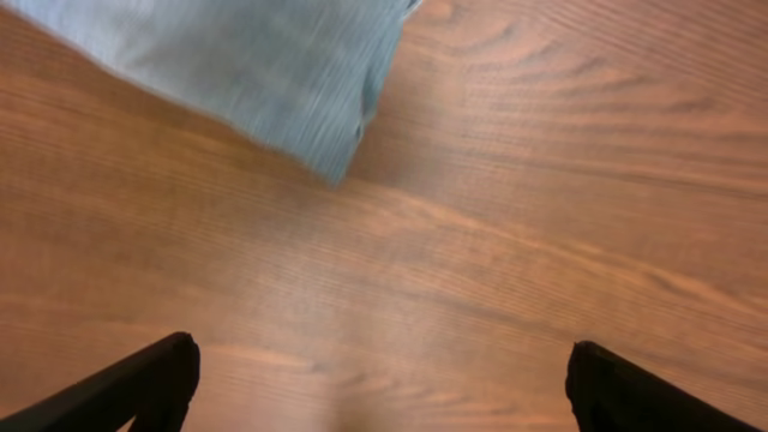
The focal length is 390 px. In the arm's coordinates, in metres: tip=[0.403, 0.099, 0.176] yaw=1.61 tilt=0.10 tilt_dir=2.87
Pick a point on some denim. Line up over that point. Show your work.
Denim: at (270, 64)
Spot straight below the gripper: (376, 172)
Offset right in the picture ~ -0.065 m
Offset up in the picture ~ 0.069 m
Picture right, in the arm's axes = (cos(yaw), sin(yaw)) = (cos(1.61), sin(1.61)) = (-0.039, 0.999)
Picture up, in the arm's axes = (-sin(yaw), cos(yaw)) = (-0.999, -0.039)
Move = offset right * picture right + offset up * picture up = -0.065 * (-0.039, 0.999) + 0.069 * (-0.999, -0.039) = (-0.066, -0.068) m
Goal = tip + move = (0.403, 0.099) + (-0.066, -0.068) = (0.337, 0.031) m
Distance to move = sqrt((-0.066)**2 + (-0.068)**2) = 0.095 m
Lined up before the move (within 0.02 m)? 0.095 >= 0.02, so no
